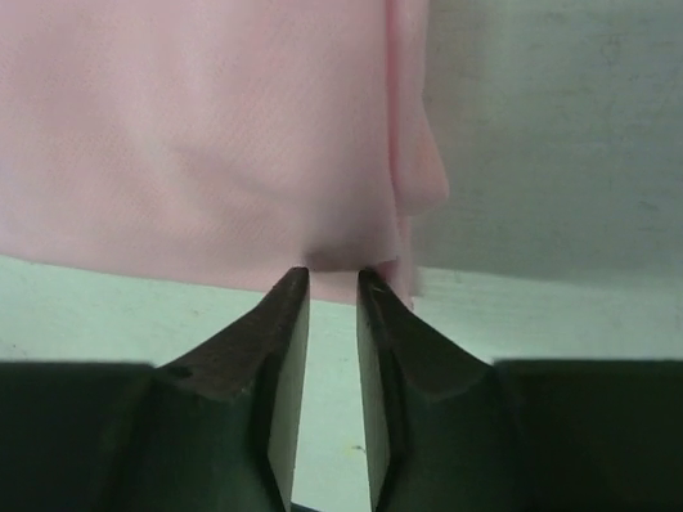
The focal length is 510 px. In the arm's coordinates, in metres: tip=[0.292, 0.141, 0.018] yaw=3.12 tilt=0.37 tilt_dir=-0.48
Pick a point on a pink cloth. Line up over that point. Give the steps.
Pink cloth: pixel (178, 95)
Spot straight below the gripper: (338, 268)
Offset right in the picture ≈ -0.044 m
Offset up in the picture ≈ 0.049 m
Picture right, in the arm's axes = (cos(yaw), sin(yaw)) = (cos(3.12), sin(3.12)) = (-1.000, 0.022)
Picture up, in the arm's axes = (-sin(yaw), cos(yaw)) = (-0.022, -1.000)
Move = offset right × picture right + offset up × picture up = -0.044 × (-1.000, 0.022) + 0.049 × (-0.022, -1.000) = (0.043, -0.050) m
Target = tip + move = (0.292, 0.141) + (0.043, -0.050) = (0.335, 0.091) m
Distance to move = √(0.043² + (-0.050)²) = 0.066 m
Lined up before the move (within 0.02 m)? 0.066 ≥ 0.02, so no
